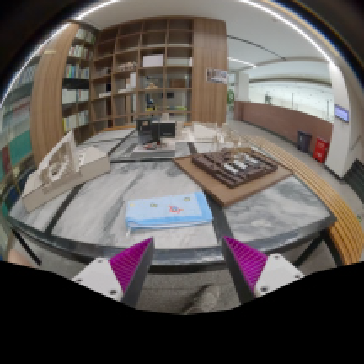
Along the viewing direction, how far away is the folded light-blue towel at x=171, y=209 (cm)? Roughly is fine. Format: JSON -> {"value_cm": 44}
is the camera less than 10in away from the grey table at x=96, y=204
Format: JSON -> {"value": false}
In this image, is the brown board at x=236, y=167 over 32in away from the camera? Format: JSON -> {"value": false}
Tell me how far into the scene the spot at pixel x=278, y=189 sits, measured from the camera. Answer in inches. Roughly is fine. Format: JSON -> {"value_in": 22}
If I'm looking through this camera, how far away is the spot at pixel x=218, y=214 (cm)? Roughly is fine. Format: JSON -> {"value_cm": 44}
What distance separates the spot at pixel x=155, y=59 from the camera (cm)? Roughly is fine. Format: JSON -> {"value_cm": 214}
